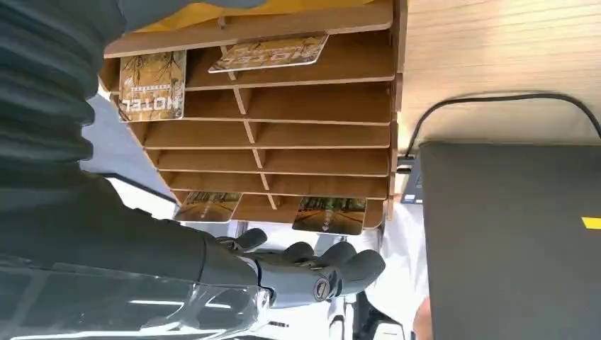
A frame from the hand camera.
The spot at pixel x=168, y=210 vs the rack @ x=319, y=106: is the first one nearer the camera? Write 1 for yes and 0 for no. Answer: 0
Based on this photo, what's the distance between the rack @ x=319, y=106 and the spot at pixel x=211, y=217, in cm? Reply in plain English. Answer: The distance of the rack @ x=319, y=106 from the spot at pixel x=211, y=217 is about 13.1 cm.
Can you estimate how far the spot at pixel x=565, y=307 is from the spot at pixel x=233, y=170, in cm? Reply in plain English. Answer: The real-world distance between the spot at pixel x=233, y=170 and the spot at pixel x=565, y=307 is approximately 29.5 cm.
